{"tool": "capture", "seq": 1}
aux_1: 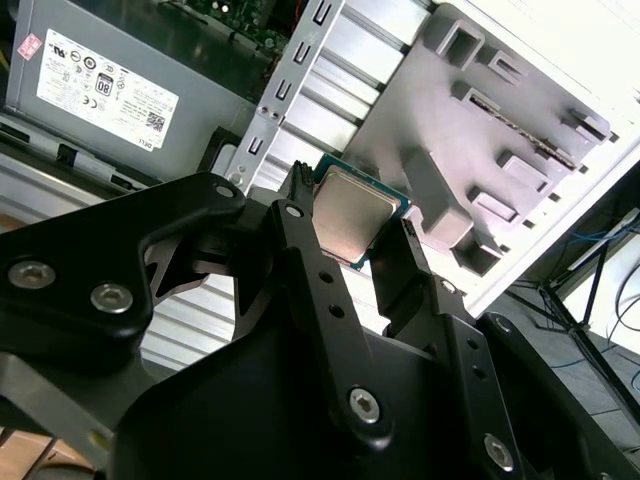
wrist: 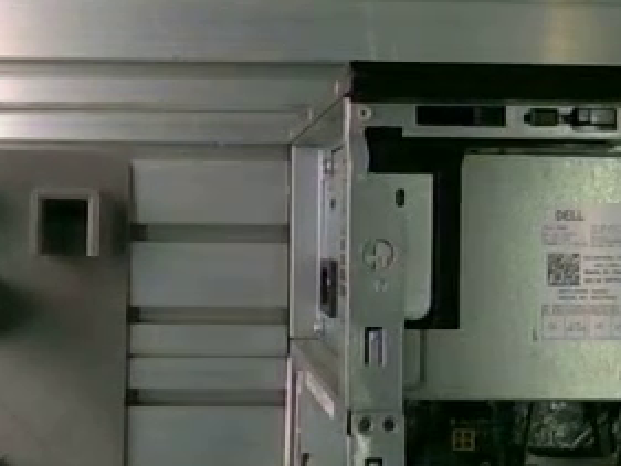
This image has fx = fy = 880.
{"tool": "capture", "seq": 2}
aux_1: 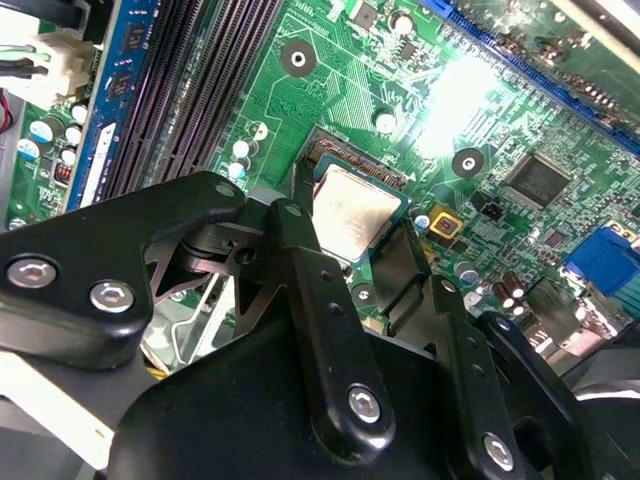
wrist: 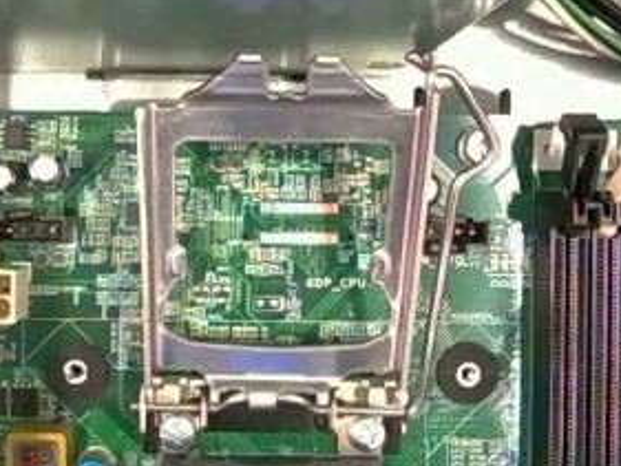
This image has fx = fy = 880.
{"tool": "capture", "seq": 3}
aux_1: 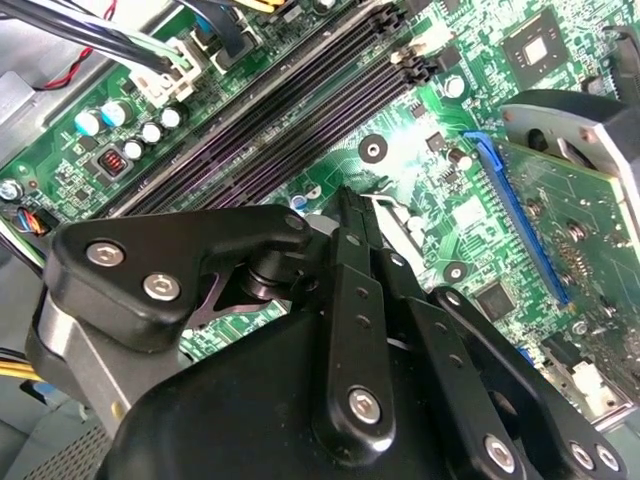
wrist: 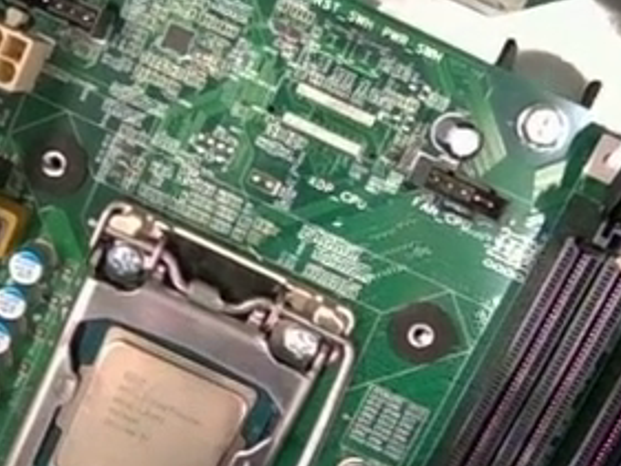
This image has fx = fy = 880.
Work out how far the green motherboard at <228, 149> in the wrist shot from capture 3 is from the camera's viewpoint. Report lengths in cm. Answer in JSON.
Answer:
{"result_cm": 16.0}
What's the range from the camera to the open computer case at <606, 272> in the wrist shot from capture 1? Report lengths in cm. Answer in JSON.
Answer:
{"result_cm": 28.2}
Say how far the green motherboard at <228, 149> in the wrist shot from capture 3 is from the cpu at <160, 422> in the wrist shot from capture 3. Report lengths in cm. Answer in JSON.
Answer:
{"result_cm": 5.2}
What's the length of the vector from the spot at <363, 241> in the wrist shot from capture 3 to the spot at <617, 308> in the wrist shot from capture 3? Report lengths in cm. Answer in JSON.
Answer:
{"result_cm": 4.6}
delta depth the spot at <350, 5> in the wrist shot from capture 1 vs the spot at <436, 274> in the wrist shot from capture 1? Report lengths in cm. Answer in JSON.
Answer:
{"result_cm": 17.0}
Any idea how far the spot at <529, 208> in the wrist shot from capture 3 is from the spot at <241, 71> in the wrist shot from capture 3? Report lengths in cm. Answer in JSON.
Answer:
{"result_cm": 5.8}
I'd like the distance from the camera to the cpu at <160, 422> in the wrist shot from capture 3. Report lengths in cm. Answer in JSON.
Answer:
{"result_cm": 16.1}
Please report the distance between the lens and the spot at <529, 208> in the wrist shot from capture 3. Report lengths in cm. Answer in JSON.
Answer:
{"result_cm": 16.4}
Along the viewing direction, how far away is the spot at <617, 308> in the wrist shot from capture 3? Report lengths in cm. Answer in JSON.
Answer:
{"result_cm": 16.2}
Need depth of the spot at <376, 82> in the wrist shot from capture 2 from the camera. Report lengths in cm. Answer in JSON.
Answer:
{"result_cm": 17.7}
